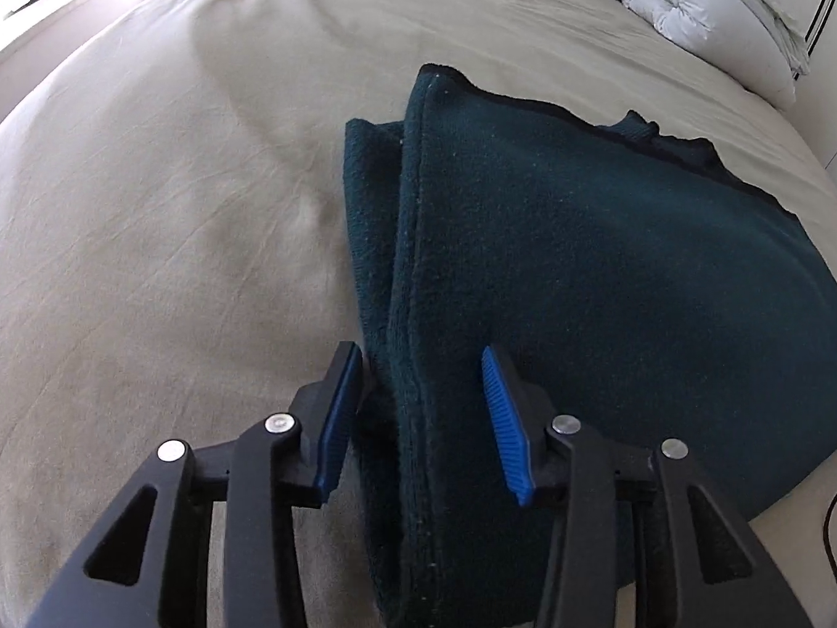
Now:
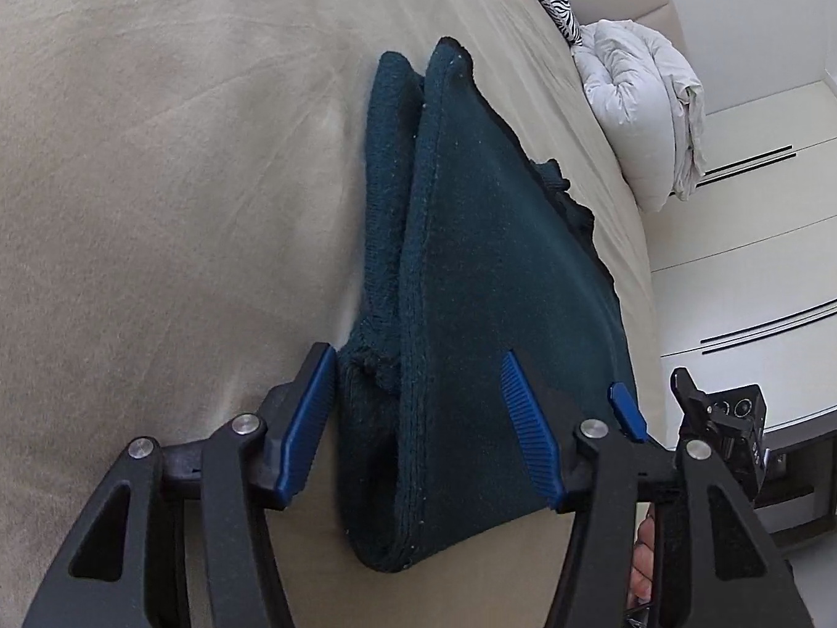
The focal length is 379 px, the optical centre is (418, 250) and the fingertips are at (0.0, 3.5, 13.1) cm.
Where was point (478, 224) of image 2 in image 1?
[507, 222]
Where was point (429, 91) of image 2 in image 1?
[407, 128]
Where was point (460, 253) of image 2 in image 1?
[481, 265]
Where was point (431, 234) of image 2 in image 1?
[425, 260]
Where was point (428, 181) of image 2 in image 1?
[409, 211]
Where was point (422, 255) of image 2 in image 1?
[407, 293]
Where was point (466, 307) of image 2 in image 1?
[507, 322]
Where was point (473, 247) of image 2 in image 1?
[504, 250]
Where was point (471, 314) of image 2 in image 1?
[518, 325]
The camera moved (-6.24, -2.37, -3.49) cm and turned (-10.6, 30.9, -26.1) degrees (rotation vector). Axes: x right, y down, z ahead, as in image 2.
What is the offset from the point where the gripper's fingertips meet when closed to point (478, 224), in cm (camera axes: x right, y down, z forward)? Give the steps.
In image 1: (507, 222)
Lens distortion: small
Without the rotation = (507, 222) rotated by (10.6, -30.9, 26.1) degrees = (324, 146)
Shift in x = 324 - 478 = -154 px
Pixels from centre = 324 - 418 = -94 px
Depth = (focal length · move right - pixels from centre · move ahead) / shift = (379 · (-6.24) - (-94) · (-3.49)) / (-154) = (-2364.96 - 328.06) / (-154) = -2693.02 / (-154) = 17.5 cm
Right of the camera = (x - centre x) · depth / focal length = (478 - 418) · 17.5 / 379 = 2.8 cm
Down from the camera = (y - centre y) · depth / focal length = (224 - 250) · 17.5 / 379 = -1.2 cm
From the fingertips = (right, down, depth) - fingertips = (2.8, -1.2, 17.5) - (0.0, 3.5, 13.1) = (2.8, -4.7, 4.4) cm
Between the fingers? no
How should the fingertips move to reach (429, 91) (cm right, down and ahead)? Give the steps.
In image 1: (407, 128)
Lens distortion: small
Without the rotation = (407, 128) rotated by (10.6, -30.9, 26.1) degrees = (266, -21)
Shift in x = 266 - 429 = -163 px
Pixels from centre = 266 - 418 = -152 px
Depth = (focal length · move right - pixels from centre · move ahead) / shift = (379 · (-6.24) - (-152) · (-3.49)) / (-163) = (-2364.96 - 530.48) / (-163) = -2895.44 / (-163) = 17.8 cm
Right of the camera ≈ 0.5 cm
Down from the camera ≈ -7.9 cm
From the fingertips = (right, down, depth) - fingertips = (0.5, -7.9, 17.8) - (0.0, 3.5, 13.1) = (0.5, -11.4, 4.7) cm
Between the fingers? no
